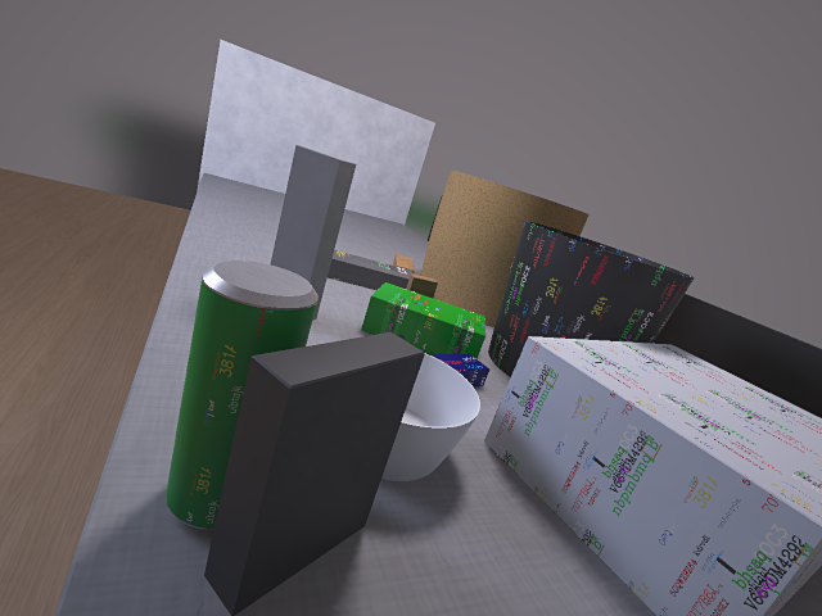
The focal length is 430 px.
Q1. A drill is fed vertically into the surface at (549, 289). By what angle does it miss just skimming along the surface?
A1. 5°

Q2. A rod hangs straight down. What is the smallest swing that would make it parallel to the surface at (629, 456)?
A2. 0°

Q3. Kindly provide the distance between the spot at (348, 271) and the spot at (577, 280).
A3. 364 mm

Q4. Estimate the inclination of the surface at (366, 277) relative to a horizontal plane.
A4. 90°

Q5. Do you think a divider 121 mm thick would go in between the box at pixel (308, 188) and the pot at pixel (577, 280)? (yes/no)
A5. yes

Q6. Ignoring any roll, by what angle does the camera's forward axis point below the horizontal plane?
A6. 17°

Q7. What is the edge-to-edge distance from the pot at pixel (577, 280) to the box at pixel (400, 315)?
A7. 16 mm

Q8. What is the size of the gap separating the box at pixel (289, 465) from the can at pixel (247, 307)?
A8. 13 mm

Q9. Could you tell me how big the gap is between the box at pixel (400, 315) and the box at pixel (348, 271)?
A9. 107 mm

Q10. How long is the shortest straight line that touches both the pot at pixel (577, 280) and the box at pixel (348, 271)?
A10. 162 mm

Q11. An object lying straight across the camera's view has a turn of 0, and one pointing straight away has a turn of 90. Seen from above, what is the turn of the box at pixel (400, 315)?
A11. 9°

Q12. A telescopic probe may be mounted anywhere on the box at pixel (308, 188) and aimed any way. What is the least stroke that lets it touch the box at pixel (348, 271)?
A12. 164 mm

